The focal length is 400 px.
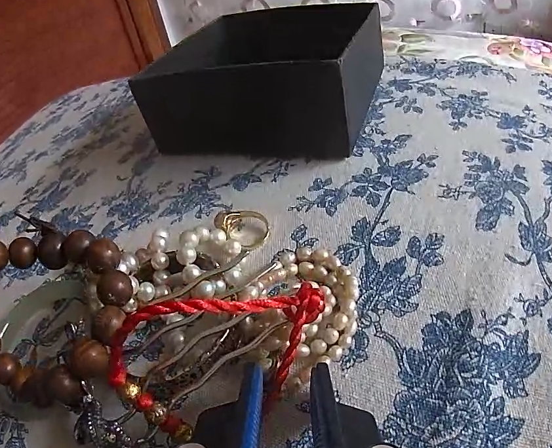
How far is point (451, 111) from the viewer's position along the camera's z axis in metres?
0.23

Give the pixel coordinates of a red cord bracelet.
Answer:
(223, 308)

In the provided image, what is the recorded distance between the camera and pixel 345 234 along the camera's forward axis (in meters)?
0.17

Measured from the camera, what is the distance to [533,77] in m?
0.26

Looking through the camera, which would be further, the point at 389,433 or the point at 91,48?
the point at 91,48

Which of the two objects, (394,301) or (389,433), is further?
(394,301)

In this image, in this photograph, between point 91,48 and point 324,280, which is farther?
point 91,48

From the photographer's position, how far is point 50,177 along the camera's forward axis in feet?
0.94

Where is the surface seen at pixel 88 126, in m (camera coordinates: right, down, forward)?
(-0.172, -0.095, 0.340)

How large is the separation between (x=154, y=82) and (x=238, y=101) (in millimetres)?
52

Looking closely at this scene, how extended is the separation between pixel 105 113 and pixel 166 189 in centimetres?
18.0

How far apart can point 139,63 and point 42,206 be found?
1242mm

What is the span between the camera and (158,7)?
2.10 m

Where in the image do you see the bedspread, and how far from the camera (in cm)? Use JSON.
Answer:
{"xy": [550, 262], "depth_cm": 13.9}

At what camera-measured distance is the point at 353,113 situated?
0.672ft

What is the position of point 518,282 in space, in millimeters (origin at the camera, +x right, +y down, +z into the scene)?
(94, 20, 136)

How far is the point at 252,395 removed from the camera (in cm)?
9.6

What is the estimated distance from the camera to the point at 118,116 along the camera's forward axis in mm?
337

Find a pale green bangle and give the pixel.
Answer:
(26,310)

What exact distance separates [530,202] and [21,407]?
0.824 ft
